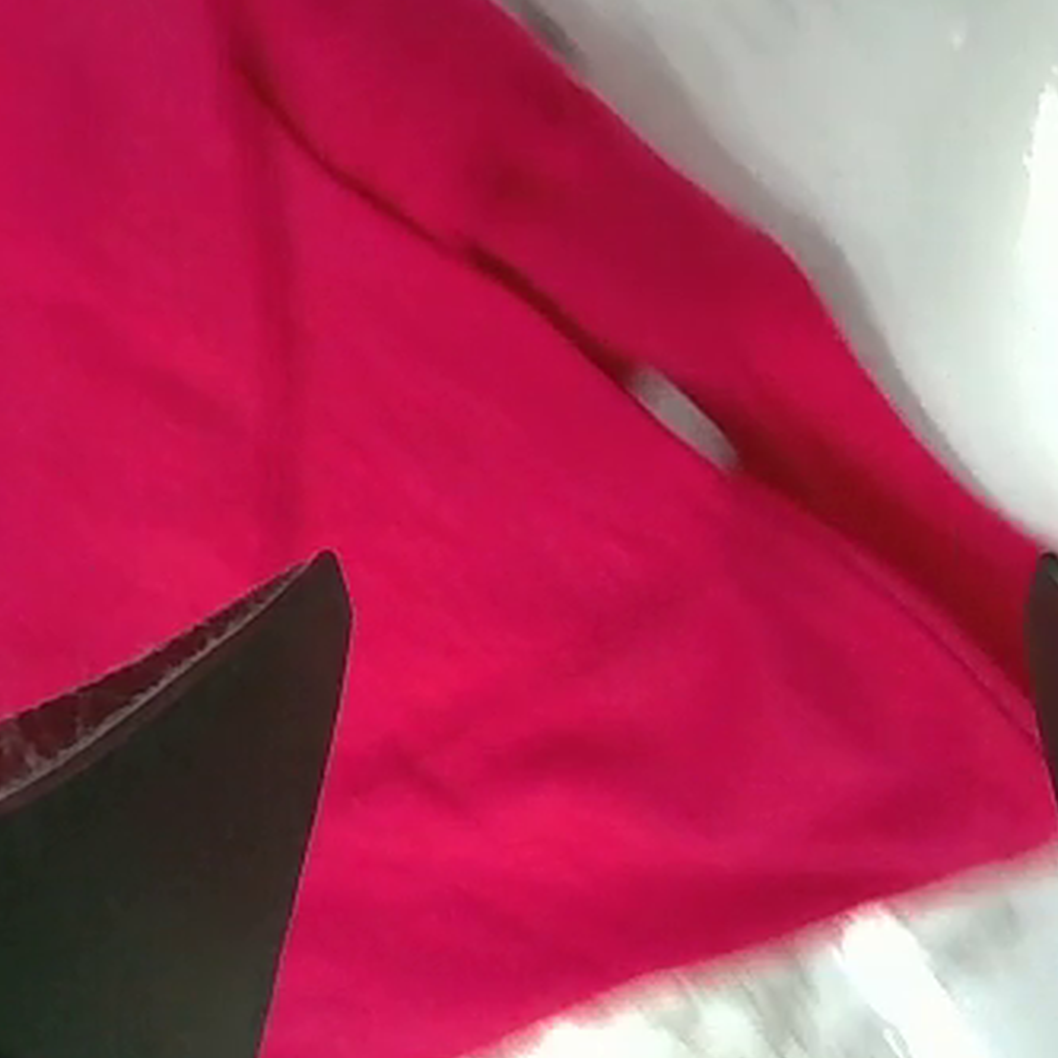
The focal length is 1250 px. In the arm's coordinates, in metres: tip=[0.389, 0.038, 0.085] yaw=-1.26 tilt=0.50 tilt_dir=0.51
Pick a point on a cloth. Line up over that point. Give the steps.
Cloth: pixel (157, 246)
Where the gripper would land: (728, 404)
Offset right in the image: about -0.096 m
Offset up in the image: about 0.025 m
Image right, in the arm's axes = (cos(yaw), sin(yaw)) = (cos(-1.26), sin(-1.26)) = (0.306, -0.952)
Image up, in the arm's axes = (-sin(yaw), cos(yaw)) = (0.952, 0.306)
Move = offset right * image right + offset up * image up = -0.096 * (0.306, -0.952) + 0.025 * (0.952, 0.306) = (-0.006, 0.099) m
New position = tip + move = (0.389, 0.038) + (-0.006, 0.099) = (0.383, 0.137) m
Distance to move = sqrt((-0.006)^2 + 0.099^2) = 0.099 m
Already lined up (within 0.02 m)? 0.099 >= 0.02, so no
